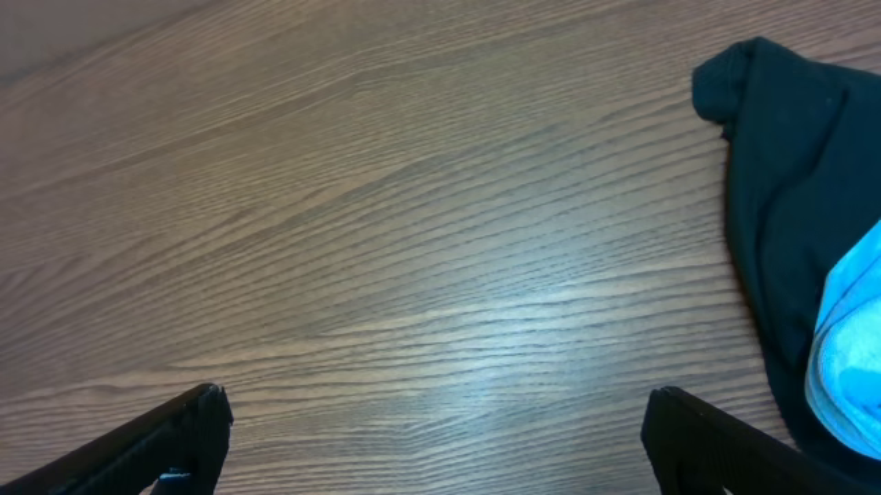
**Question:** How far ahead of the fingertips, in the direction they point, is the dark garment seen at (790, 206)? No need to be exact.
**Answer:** 17 centimetres

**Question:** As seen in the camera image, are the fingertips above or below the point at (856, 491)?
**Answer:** above

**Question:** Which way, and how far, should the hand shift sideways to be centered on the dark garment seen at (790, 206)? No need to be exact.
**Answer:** right: 20 centimetres

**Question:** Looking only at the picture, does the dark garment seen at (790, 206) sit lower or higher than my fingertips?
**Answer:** higher

